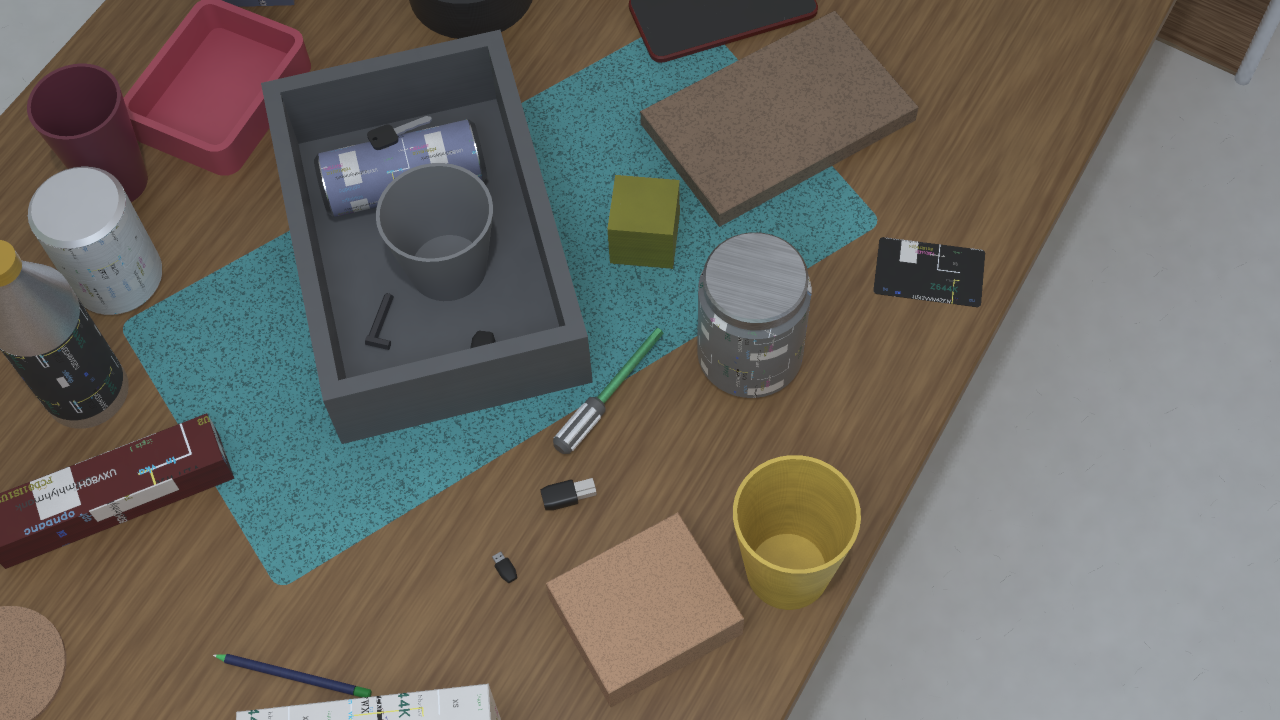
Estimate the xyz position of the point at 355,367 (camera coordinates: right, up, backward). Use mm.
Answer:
(-224, -6, -1312)

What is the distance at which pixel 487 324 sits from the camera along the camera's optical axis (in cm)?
132.7

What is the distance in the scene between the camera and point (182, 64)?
1452 millimetres

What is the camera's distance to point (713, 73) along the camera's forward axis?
55.78 inches

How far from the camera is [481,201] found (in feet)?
4.276

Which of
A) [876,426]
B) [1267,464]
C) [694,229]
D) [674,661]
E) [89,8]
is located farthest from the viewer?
[89,8]

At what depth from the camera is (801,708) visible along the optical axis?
1889 mm

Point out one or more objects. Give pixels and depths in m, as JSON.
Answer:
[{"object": "hex key", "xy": [379, 323], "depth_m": 1.322}, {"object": "box", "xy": [777, 117], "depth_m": 1.394}]

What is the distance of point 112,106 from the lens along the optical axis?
135.4cm

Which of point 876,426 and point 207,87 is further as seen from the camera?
point 207,87

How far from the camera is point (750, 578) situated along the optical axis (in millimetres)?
1192

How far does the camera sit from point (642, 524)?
1248 millimetres

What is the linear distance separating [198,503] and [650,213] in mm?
414

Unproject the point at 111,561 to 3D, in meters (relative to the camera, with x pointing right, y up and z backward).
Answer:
(-0.395, -0.151, -1.244)

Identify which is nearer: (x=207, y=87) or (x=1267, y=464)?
(x=207, y=87)

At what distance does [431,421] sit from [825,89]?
43.7 centimetres

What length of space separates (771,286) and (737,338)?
0.148 ft

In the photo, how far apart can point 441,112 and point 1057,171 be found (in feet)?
1.713
